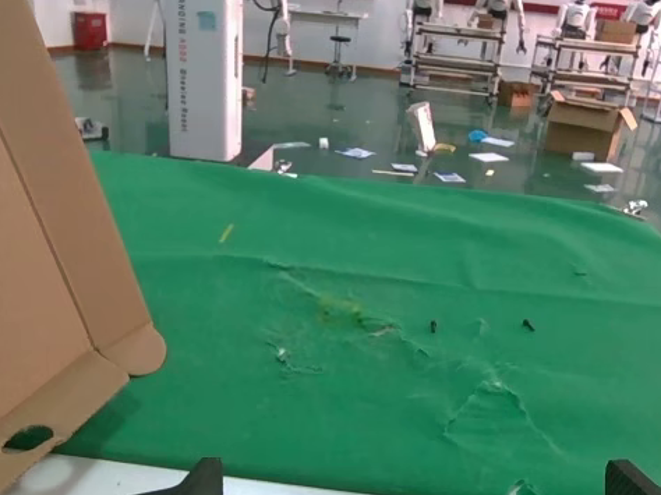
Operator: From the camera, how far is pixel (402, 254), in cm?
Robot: 60.8 cm
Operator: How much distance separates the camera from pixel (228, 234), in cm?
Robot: 63.2 cm
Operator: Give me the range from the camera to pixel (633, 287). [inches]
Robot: 21.9 in
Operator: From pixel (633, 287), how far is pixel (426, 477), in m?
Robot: 0.365 m
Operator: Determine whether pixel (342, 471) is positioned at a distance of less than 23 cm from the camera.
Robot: No
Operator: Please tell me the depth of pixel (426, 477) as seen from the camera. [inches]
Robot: 12.6 in
